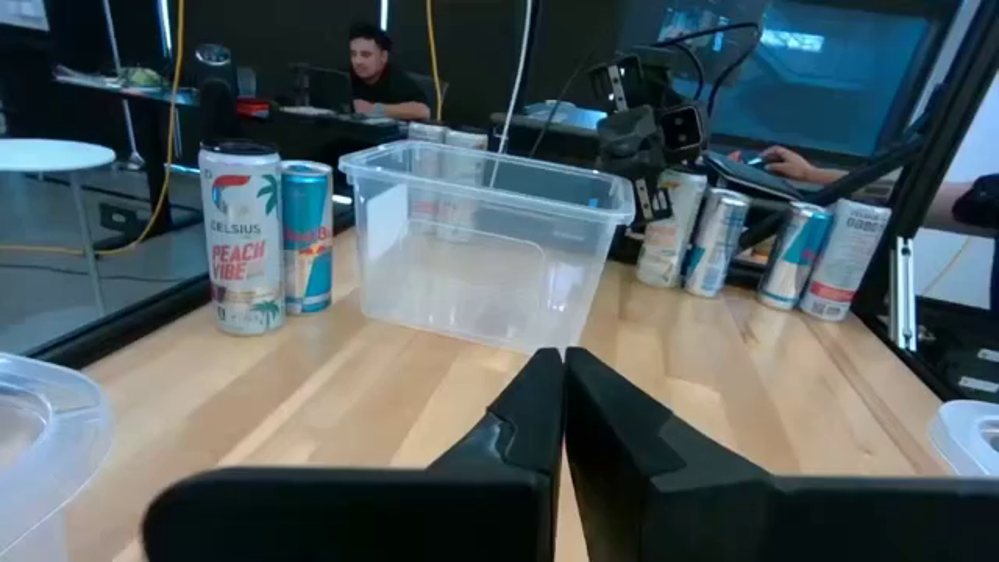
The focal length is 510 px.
Prompt: To move the silver can at pixel (726, 208) to the centre of the picture, should it be slid right or left?
Response: left

Prompt: If the wrist turned the camera toward the silver can at pixel (726, 208), would it be turning left or right?
Response: right

Prompt: If this photo were rotated 360 degrees, which side would the blue-and-silver can at pixel (803, 234) be on, left or right?
Response: right

